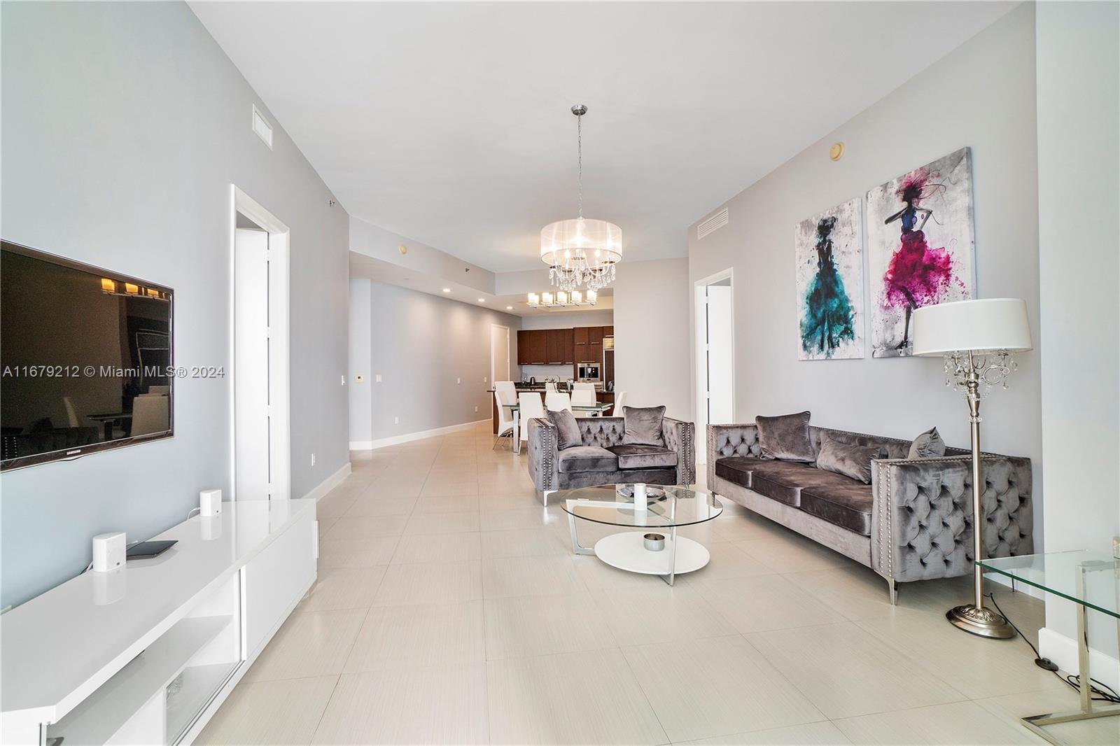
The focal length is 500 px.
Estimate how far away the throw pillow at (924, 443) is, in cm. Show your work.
Edges: (908, 449), (945, 449)
True size ~ 20.6 cm
Apparent size = 945 - 908 = 37 px
Distance = focal length * true size / apparent size = 500 * 20.6 / 37 = 278.4 cm
